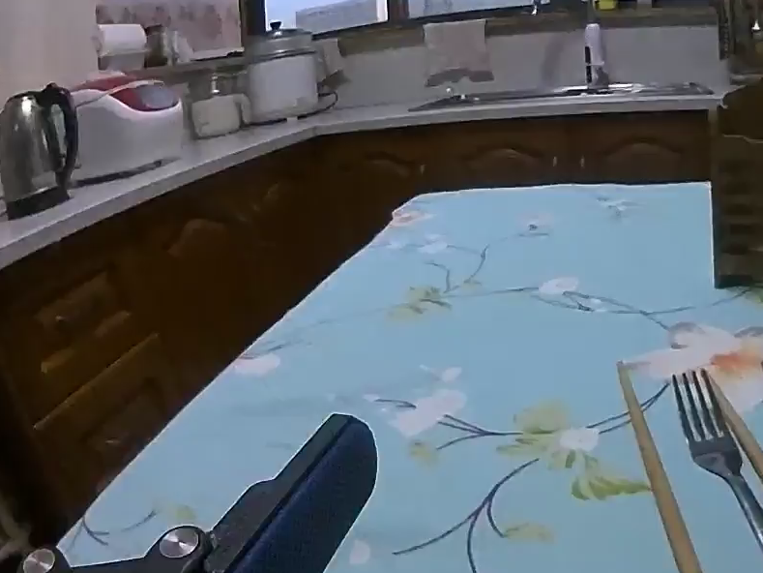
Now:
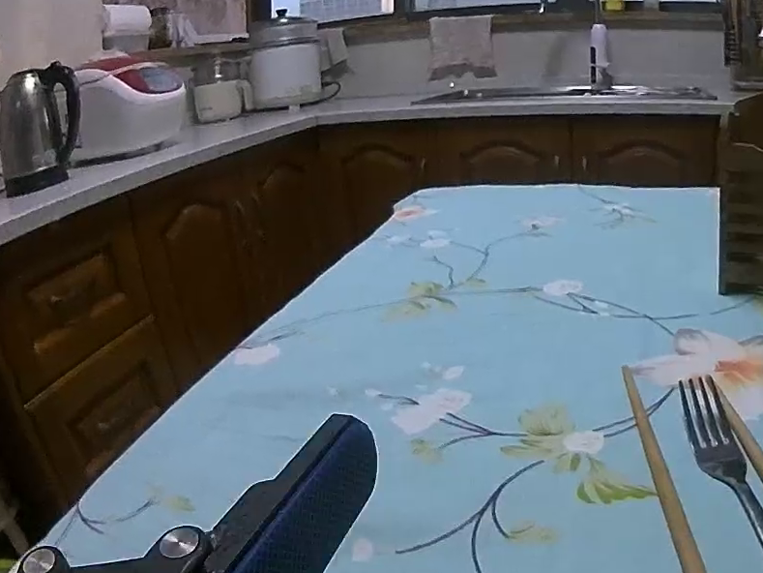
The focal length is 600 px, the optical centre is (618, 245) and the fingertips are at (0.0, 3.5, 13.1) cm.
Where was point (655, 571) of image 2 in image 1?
[649, 566]
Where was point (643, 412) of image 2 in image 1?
[638, 407]
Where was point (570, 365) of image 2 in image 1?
[565, 363]
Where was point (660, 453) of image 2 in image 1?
[654, 448]
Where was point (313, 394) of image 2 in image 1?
[313, 400]
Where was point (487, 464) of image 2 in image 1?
[484, 463]
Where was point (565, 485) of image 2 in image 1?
[560, 482]
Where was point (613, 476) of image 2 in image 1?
[608, 472]
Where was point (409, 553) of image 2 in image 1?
[406, 554]
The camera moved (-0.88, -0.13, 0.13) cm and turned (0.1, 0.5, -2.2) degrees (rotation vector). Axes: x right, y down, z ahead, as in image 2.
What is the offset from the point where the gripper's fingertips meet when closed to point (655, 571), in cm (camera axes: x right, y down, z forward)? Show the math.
Match in image 1: (649, 566)
Lens distortion: too large to triangulate
Depth ≈ 20.1 cm
Right of the camera ≈ 1.4 cm
Down from the camera ≈ 12.3 cm
From the fingertips = (right, down, depth) - fingertips = (1.4, 12.3, 20.1) - (0.0, 3.5, 13.1) = (1.4, 8.8, 7.0) cm
Would closing now pinch that exact spot? no
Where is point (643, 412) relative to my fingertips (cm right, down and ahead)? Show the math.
Match in image 1: (638, 407)
Lens distortion: too large to triangulate
Depth ≈ 30.6 cm
Right of the camera ≈ 1.3 cm
Down from the camera ≈ 8.8 cm
From the fingertips = (right, down, depth) - fingertips = (1.3, 8.8, 30.6) - (0.0, 3.5, 13.1) = (1.3, 5.3, 17.5) cm
Would closing now pinch that exact spot? no
